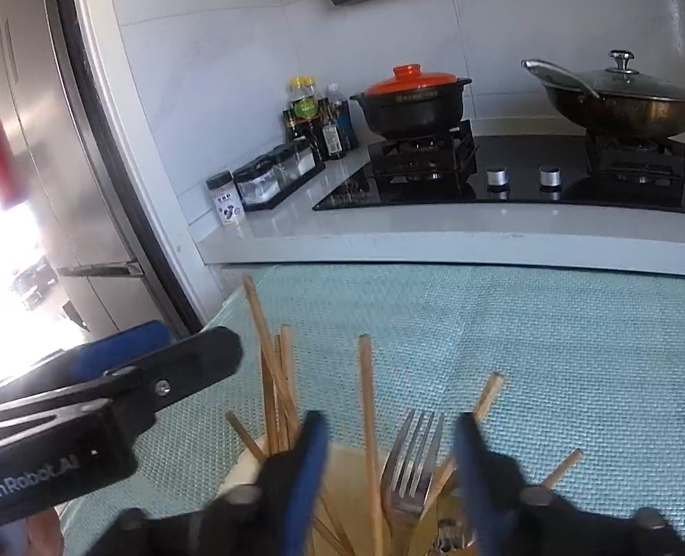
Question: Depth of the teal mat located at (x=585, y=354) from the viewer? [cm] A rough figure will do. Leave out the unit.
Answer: 34

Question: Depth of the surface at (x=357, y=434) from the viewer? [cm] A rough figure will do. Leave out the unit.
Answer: 35

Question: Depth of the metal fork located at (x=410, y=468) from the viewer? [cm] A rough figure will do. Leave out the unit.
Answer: 16

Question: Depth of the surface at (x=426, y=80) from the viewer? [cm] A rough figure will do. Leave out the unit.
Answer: 66

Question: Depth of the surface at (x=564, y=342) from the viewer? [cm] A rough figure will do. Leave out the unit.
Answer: 36

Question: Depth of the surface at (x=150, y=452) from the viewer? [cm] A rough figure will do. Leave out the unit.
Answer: 40

